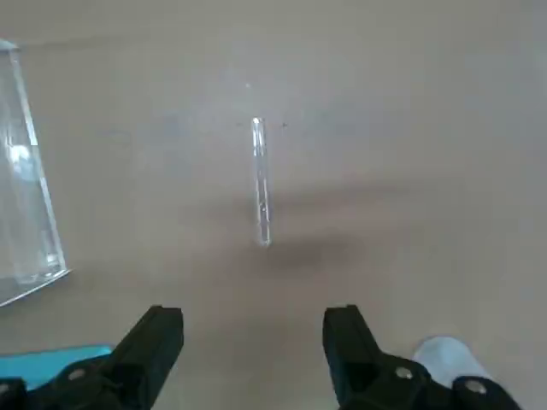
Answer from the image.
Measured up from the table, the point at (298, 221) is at 0.0 inches.
